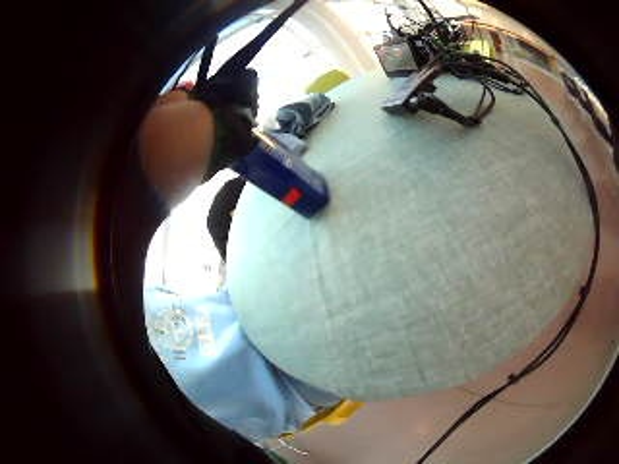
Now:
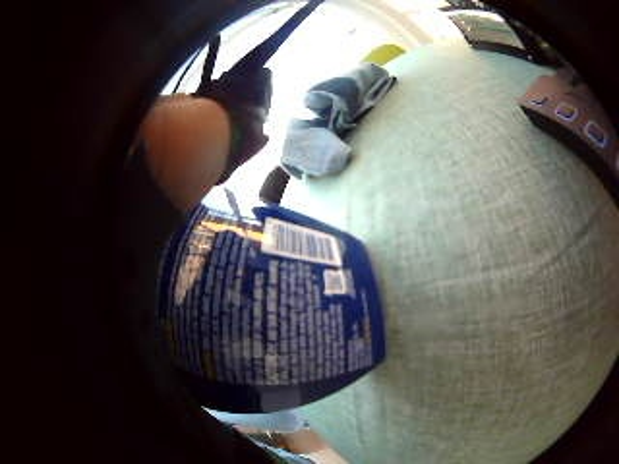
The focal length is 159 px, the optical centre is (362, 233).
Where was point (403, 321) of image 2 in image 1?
[337, 180]
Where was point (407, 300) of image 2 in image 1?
[338, 172]
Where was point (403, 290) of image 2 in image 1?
[336, 170]
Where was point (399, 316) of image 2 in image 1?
[335, 179]
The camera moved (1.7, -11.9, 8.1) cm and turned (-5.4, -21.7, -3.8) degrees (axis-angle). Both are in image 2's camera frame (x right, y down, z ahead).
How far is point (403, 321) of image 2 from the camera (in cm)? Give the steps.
In image 1: (337, 180)
Lens distortion: too large to triangulate
Depth by eye ≈ 7.4 cm
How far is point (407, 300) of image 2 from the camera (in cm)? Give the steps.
In image 1: (338, 172)
Lens distortion: small
With the camera's turn undone = (338, 172) rotated by (5.4, 21.7, 3.8) degrees = (404, 153)
Parallax in y = 153 - 300 = -147 px
Pixels from centre = 153 - 233 = -80 px
Depth = (focal length · move down - pixels from centre · move ahead) / parallax = (159 · (-11.9) - (-80) · 8.1) / (-147) = (-1892.1 - (-648)) / (-147) = -1244.1 / (-147) = 8.5 cm
